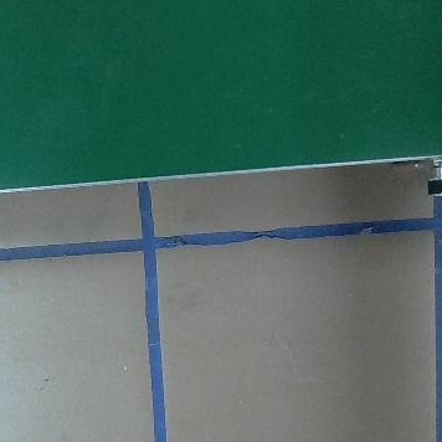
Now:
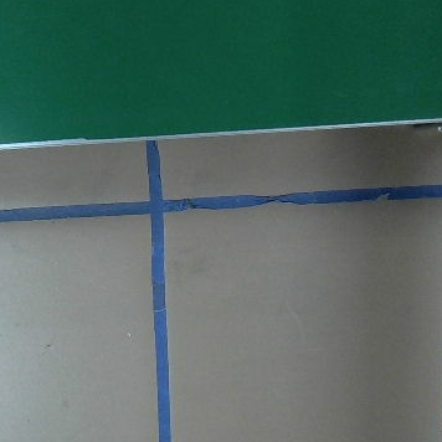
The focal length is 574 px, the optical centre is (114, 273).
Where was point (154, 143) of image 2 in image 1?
[146, 183]
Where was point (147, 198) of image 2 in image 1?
[139, 235]
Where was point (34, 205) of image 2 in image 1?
[31, 244]
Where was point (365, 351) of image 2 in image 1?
[356, 381]
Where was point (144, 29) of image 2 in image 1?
[133, 79]
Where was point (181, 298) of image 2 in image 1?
[175, 332]
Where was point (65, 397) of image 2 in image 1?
[63, 431]
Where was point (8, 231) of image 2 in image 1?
[6, 270]
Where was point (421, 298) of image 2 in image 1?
[408, 328]
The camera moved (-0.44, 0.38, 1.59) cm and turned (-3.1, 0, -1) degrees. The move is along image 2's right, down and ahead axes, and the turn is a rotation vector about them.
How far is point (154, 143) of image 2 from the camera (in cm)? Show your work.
In image 1: (146, 183)
Lens distortion: small
Corrected for the turn = (146, 183) rotated by (3.1, 0, 1) degrees = (148, 151)
Shift in y = 151 - 143 = 8 px, too small to triangulate
Depth by eye ~ 45.0 cm
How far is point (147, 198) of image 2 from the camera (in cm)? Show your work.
In image 1: (139, 235)
Lens distortion: small
Corrected for the turn = (139, 235) rotated by (3.1, 0, 1) degrees = (140, 204)
Shift in x = 140 - 147 = -7 px, too small to triangulate
Depth by eye ~ 45.7 cm
